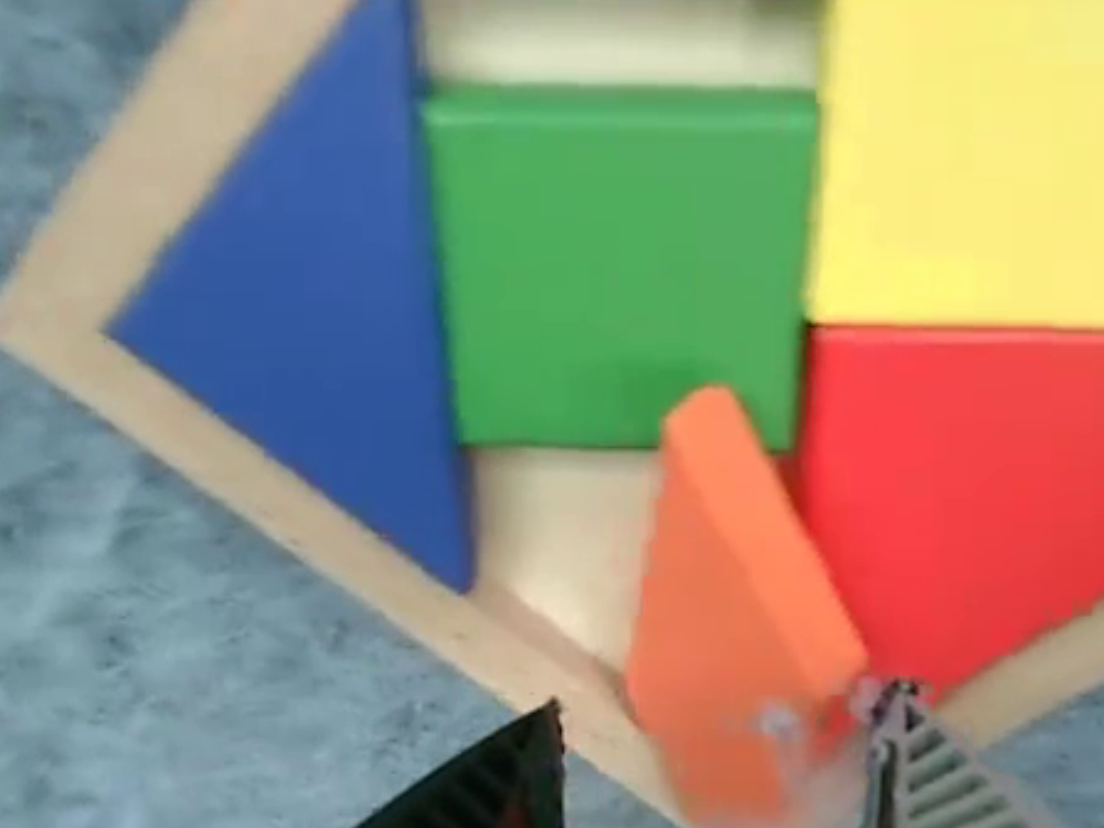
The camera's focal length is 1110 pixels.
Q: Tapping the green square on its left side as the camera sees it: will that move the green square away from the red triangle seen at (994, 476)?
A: no
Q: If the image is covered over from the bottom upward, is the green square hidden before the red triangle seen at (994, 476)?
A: no
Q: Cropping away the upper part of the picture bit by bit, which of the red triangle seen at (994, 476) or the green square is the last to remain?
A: the red triangle
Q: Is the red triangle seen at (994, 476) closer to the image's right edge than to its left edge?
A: yes
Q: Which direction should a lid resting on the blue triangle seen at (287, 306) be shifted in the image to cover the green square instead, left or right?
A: right
